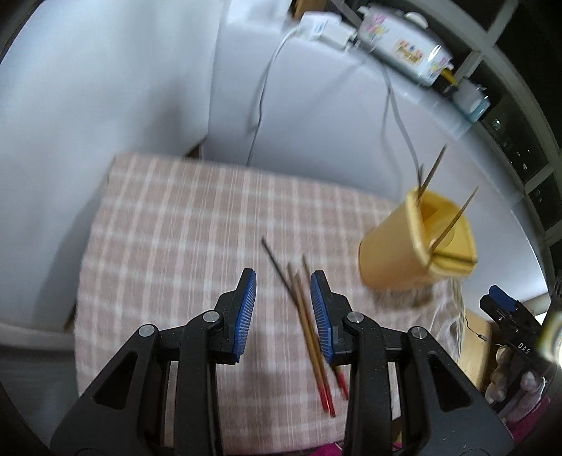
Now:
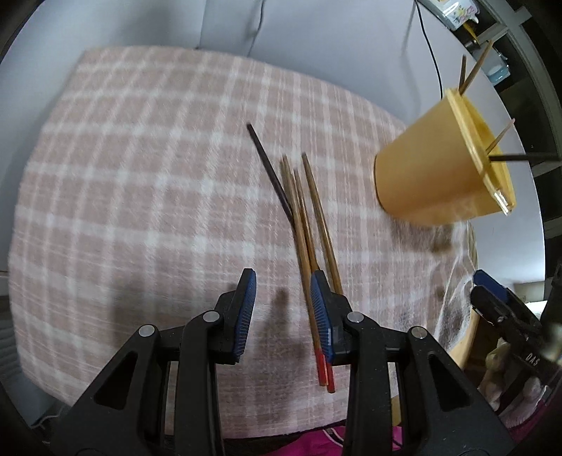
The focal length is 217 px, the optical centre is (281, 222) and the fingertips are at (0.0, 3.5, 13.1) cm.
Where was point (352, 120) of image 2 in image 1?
[340, 216]
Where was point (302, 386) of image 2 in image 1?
[310, 413]
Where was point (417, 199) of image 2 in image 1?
[389, 279]
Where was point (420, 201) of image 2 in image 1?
[391, 280]
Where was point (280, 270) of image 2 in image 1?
[291, 339]
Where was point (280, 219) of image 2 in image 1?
[289, 306]
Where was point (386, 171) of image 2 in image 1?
[367, 255]
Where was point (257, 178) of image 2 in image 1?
[272, 280]
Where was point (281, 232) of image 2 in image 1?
[290, 315]
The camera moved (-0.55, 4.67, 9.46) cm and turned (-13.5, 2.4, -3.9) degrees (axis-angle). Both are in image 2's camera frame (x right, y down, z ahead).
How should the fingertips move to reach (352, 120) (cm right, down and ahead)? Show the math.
In image 1: (340, 216)
Lens distortion: too large to triangulate
Depth ≈ 24.9 cm
Right of the camera ≈ 9.2 cm
Down from the camera ≈ -13.2 cm
Offset = (right, down, depth) − fingertips = (9.2, -13.2, 24.9) − (0.0, 3.5, 13.1) = (9.2, -16.7, 11.8) cm
Between the fingers? no
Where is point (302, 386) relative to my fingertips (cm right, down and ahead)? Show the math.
In image 1: (310, 413)
Lens distortion: too large to triangulate
Depth ≈ 15.8 cm
Right of the camera ≈ 2.0 cm
Down from the camera ≈ 15.2 cm
Offset = (right, down, depth) − fingertips = (2.0, 15.2, 15.8) − (0.0, 3.5, 13.1) = (2.0, 11.7, 2.7) cm
Between the fingers? no
